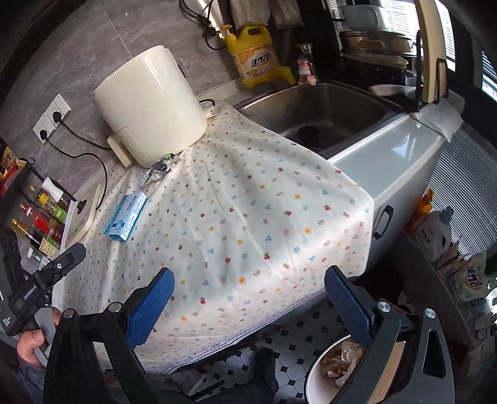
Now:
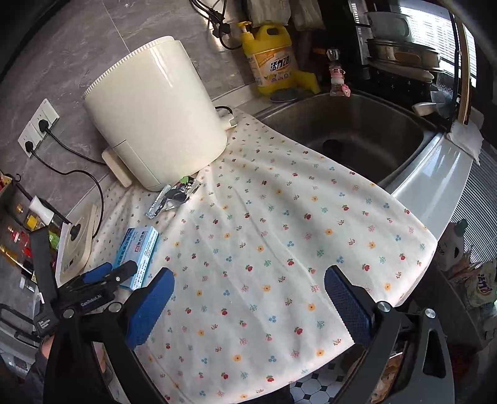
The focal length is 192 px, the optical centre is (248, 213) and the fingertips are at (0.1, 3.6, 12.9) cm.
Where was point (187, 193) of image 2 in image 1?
[168, 165]
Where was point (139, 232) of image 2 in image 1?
[131, 196]
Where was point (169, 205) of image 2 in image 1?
[156, 176]
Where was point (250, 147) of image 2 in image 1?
[223, 131]
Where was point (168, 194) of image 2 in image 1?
[155, 166]
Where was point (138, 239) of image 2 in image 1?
[130, 201]
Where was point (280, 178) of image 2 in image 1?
[237, 152]
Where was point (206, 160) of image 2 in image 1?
[189, 143]
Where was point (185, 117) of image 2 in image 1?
[173, 110]
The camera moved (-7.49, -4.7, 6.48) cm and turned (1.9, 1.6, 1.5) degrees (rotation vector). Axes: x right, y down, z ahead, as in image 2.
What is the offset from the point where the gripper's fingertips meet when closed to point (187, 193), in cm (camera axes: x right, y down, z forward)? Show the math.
Same point in image 1: (168, 165)
Lens distortion: too large to triangulate
Estimated depth ≈ 26.5 cm
Right of the camera ≈ -8.8 cm
Down from the camera ≈ -2.8 cm
From the fingertips = (right, down, depth) - fingertips = (-8.8, -2.8, 26.5) - (0.1, 3.6, 12.9) = (-8.9, -6.4, 13.6) cm
If I closed now, would that point be between the fingertips? no
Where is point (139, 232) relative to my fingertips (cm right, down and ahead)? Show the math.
Same point in image 1: (131, 196)
Lens distortion: too large to triangulate
Estimated depth ≈ 27.2 cm
Right of the camera ≈ -17.7 cm
Down from the camera ≈ 3.1 cm
From the fingertips = (right, down, depth) - fingertips = (-17.7, 3.1, 27.2) - (0.1, 3.6, 12.9) = (-17.8, -0.5, 14.3) cm
If I closed now, would that point be between the fingertips? no
